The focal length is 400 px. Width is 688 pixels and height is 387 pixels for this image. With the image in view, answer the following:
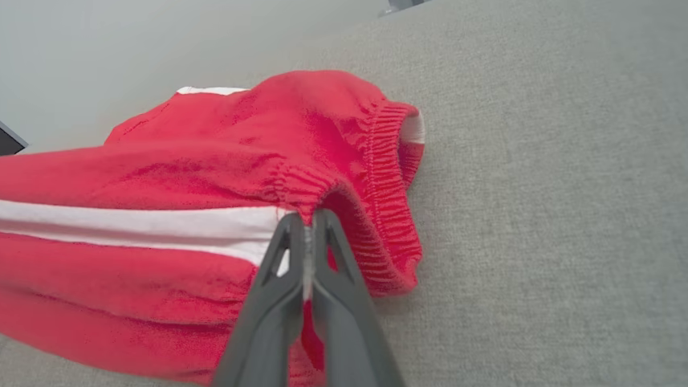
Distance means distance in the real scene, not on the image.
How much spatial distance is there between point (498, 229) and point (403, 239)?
0.04 m

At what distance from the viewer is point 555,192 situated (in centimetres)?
18.2

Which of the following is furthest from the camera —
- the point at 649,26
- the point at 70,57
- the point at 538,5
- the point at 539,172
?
the point at 70,57

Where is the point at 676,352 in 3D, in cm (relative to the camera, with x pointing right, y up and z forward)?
(10.6, -5.1, 13.4)

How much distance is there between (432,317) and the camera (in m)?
0.17

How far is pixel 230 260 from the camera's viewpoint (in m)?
0.13

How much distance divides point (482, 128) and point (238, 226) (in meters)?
0.15

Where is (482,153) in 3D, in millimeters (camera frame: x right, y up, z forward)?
(70, 20, 210)

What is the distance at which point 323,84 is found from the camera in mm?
196

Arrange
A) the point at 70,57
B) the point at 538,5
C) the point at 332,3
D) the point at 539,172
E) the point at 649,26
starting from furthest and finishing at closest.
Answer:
the point at 70,57 → the point at 332,3 → the point at 538,5 → the point at 649,26 → the point at 539,172

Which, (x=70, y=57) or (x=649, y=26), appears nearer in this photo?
(x=649, y=26)

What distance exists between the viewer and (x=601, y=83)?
215 millimetres

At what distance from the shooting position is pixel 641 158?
0.590 feet

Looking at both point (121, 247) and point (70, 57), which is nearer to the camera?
point (121, 247)

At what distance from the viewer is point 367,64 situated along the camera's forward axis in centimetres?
31.5

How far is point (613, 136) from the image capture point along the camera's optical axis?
19.1 cm

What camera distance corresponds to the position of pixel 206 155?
14.1 centimetres

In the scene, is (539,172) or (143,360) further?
(539,172)

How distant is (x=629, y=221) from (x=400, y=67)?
17.9 centimetres

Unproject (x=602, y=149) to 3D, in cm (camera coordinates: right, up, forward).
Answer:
(11.6, 2.0, 18.9)

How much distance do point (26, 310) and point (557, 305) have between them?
0.726 feet

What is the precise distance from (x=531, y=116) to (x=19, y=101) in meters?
1.08
